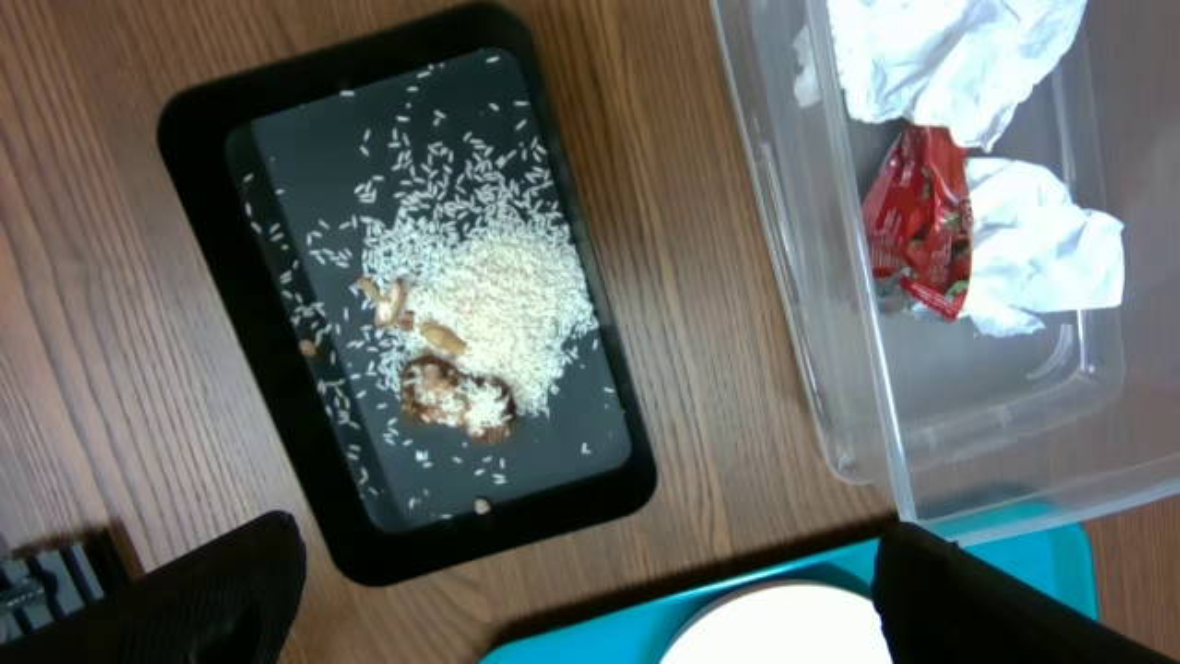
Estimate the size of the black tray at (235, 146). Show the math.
Real size ≈ 28.0 cm
Opposite edges: (332, 48), (484, 553)
Size in pixels = √((484 − 332)² + (553 − 48)²) = 527 px
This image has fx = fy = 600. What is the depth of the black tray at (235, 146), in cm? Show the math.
Distance = focal length × real size ÷ size in pixels = 600 × 28.0 ÷ 527 = 31.9 cm
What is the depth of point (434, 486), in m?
0.361
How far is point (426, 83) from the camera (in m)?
0.315
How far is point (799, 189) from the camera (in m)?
0.333
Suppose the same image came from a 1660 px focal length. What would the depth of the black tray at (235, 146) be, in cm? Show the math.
Distance = focal length × real size ÷ size in pixels = 1660 × 28.0 ÷ 527 = 88.2 cm
